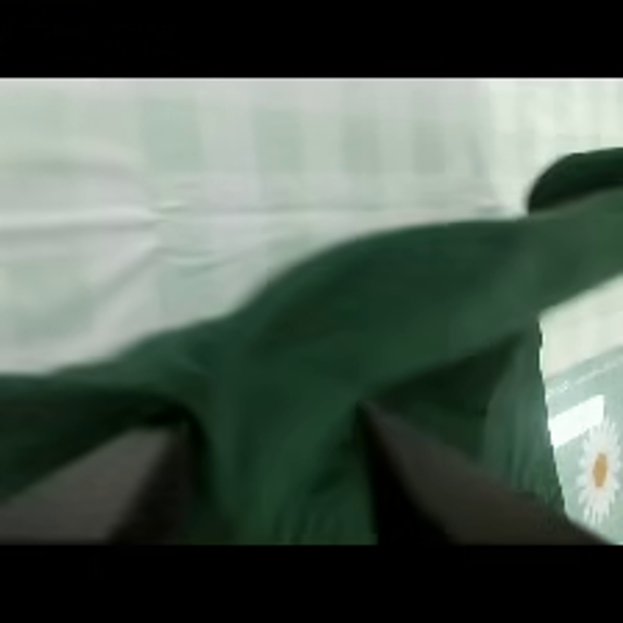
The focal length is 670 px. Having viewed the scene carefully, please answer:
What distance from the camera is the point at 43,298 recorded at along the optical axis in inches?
12.22

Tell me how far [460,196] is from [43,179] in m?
0.34

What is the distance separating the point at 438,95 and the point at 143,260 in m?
0.29

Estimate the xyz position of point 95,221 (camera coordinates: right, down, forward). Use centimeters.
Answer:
(-9.6, -5.0, 32.9)

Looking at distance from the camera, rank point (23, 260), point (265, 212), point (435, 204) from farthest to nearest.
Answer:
point (435, 204), point (265, 212), point (23, 260)

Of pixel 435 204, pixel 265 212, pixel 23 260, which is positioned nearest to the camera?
pixel 23 260

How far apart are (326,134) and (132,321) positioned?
0.19m

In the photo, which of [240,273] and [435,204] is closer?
[240,273]

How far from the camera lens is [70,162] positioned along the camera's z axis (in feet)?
1.05

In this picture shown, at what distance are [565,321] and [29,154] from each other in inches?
20.84

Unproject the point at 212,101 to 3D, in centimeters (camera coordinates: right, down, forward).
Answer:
(-4.4, -12.5, 37.7)

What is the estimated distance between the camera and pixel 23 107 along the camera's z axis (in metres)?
0.31

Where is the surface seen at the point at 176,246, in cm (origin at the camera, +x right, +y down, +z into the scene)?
(-6.1, -4.1, 35.9)

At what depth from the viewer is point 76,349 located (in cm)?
32.1

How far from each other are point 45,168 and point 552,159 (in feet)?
1.61

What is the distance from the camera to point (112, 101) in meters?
0.34

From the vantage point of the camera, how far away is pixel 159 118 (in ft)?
1.16

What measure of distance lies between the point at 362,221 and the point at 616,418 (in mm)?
452

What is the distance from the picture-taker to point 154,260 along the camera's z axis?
0.35 m

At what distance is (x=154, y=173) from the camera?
35.1cm

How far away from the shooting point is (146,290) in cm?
34.7

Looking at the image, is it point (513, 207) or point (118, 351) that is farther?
point (513, 207)

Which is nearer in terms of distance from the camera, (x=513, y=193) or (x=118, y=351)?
(x=118, y=351)
